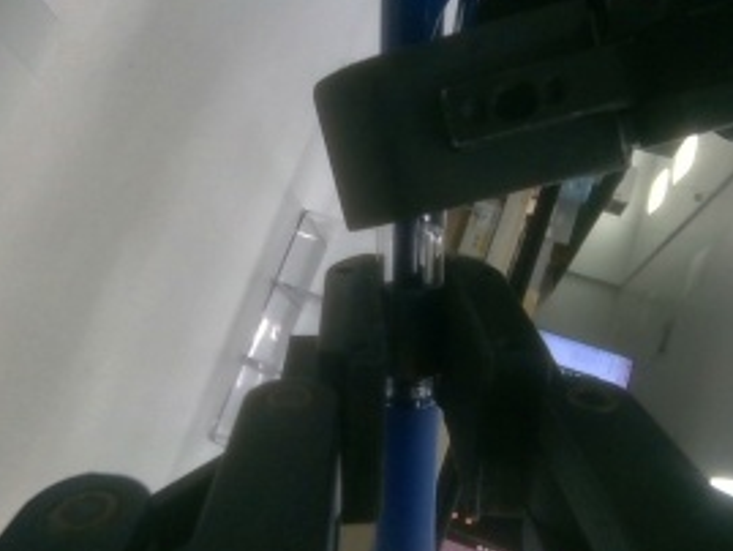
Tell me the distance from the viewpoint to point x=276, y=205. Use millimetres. Approximately 277 mm.
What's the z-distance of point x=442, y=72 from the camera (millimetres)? Approximately 65 mm.
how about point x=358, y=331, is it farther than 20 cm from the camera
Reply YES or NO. NO.
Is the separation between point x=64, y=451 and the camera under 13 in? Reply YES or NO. YES.
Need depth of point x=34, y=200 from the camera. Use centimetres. Approximately 14.1 cm.
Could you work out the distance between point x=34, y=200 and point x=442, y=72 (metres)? Approximately 0.117 m.
